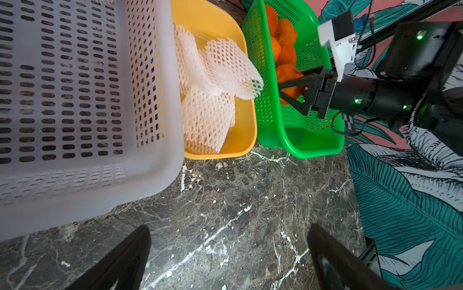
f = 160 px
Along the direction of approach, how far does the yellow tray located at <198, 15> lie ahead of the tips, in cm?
approx. 28.6 cm
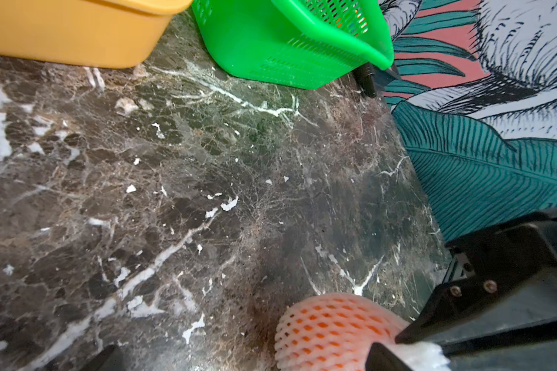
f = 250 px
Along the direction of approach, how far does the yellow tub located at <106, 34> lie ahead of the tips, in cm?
approx. 10.4 cm
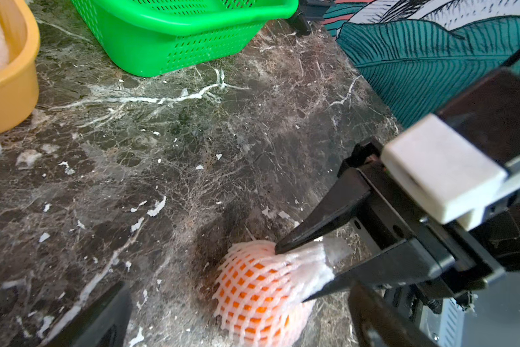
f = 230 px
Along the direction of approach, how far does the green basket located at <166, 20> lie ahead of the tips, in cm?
approx. 12.3 cm
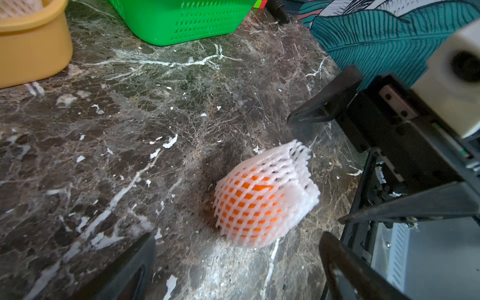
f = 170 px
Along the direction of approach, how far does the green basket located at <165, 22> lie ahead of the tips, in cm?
approx. 17.6 cm
